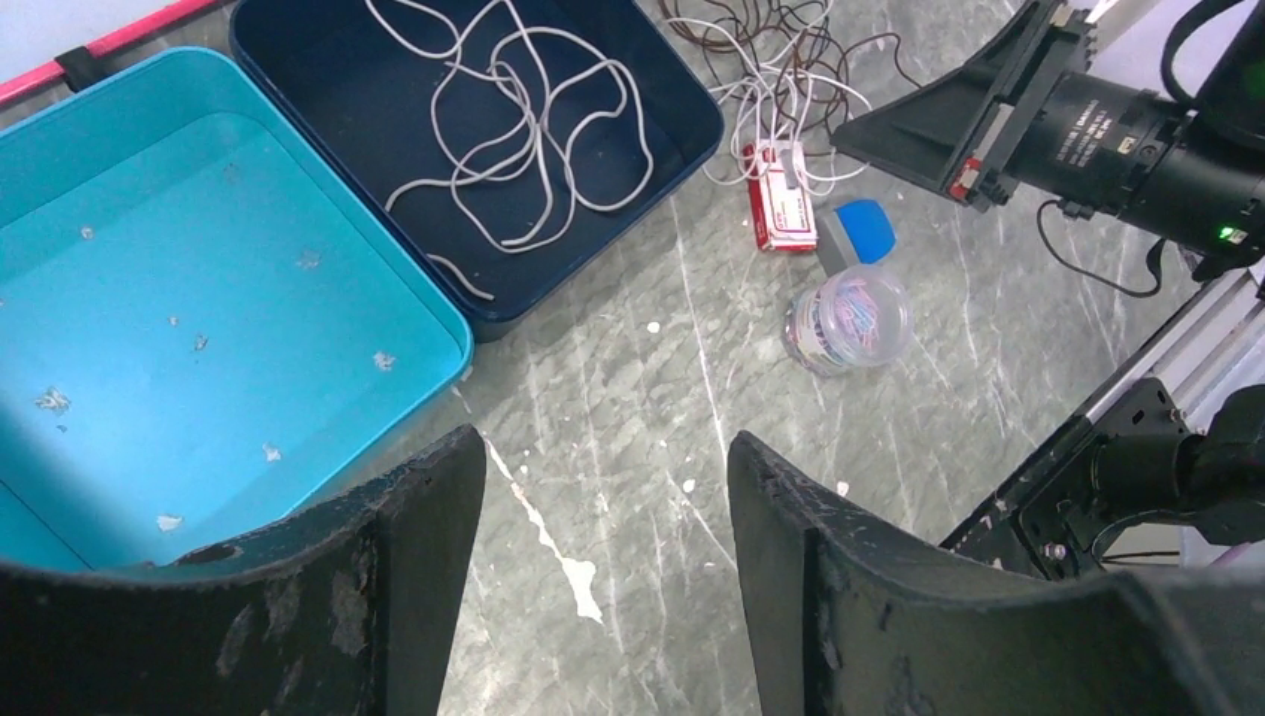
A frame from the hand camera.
Okay, and how long is the red-and-white box at 779,197 in metres?
Answer:
0.073 metres
is the red-and-white box at 779,197 over 0.09 metres wide
Yes or no?
Answer:
no
Let me check the distance from the red-and-white box at 779,197 to the dark blue tray at 345,81. (in metres)
Answer:
0.262 metres
depth of the dark blue tray at 345,81
(in metres)
Answer:
0.344 metres
Give me the depth of the red-and-white box at 779,197. (in metres)
Answer:
0.411 metres
